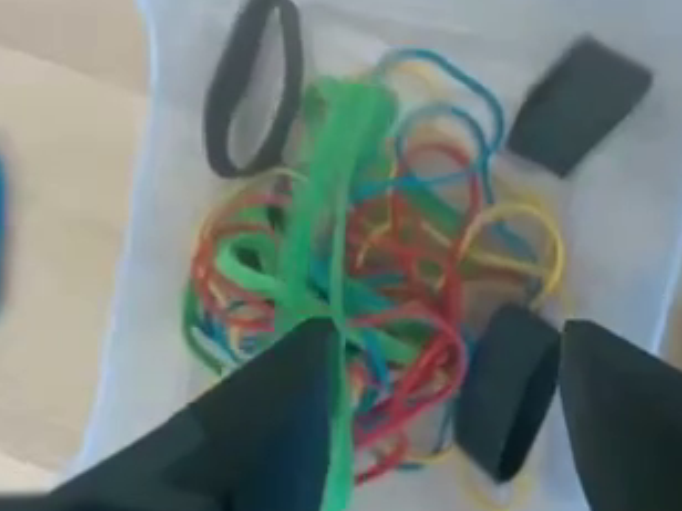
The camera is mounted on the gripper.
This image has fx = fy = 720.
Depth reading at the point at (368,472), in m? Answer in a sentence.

Its depth is about 0.242 metres.

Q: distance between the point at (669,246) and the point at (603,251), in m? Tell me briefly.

Looks like 0.021 metres.

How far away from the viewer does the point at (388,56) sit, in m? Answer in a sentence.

The camera is 0.229 metres from the point at (388,56).

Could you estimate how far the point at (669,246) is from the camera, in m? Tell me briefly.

0.226 metres or so.

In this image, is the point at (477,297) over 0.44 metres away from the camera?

no

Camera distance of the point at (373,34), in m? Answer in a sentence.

It's 0.229 metres away.

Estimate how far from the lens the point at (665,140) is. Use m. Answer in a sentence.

It's 0.222 metres away.

